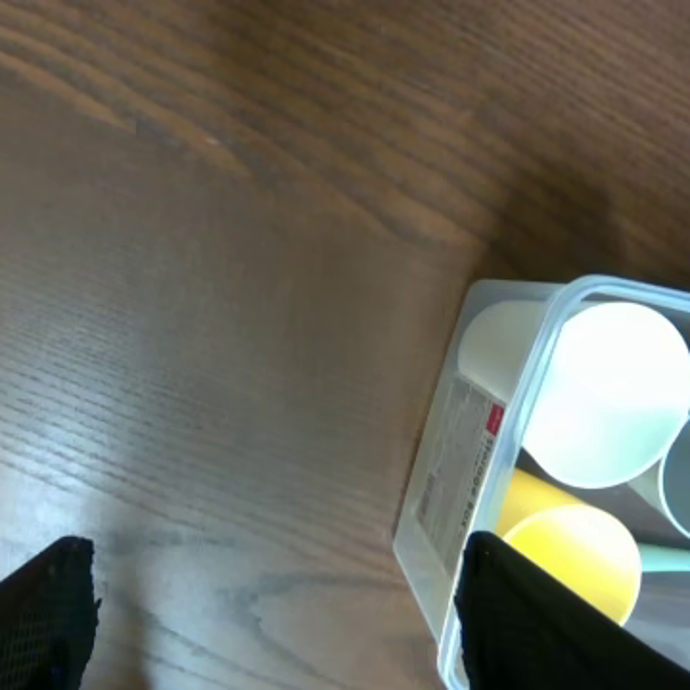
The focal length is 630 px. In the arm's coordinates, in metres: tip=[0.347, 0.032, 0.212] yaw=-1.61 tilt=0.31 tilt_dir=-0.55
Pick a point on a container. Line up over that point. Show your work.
Container: at (451, 478)
Spot straight below the gripper: (193, 328)
Gap right in the picture ≈ 0.115 m
Gap up in the picture ≈ -0.062 m
Picture right, in the arm's axes = (cos(yaw), sin(yaw)) = (cos(-1.61), sin(-1.61)) = (-0.039, -0.999)
Picture up, in the arm's axes = (-sin(yaw), cos(yaw)) = (0.999, -0.039)
Move = gap right · picture right + gap up · picture up = 0.115 · (-0.039, -0.999) + (-0.062) · (0.999, -0.039) = (-0.066, -0.112) m
New position = tip + move = (0.347, 0.032) + (-0.066, -0.112) = (0.281, -0.080) m
Length of the move = √((-0.066)² + (-0.112)²) = 0.130 m
Lined up before the move (within 0.02 m)? 0.130 ≥ 0.02, so no
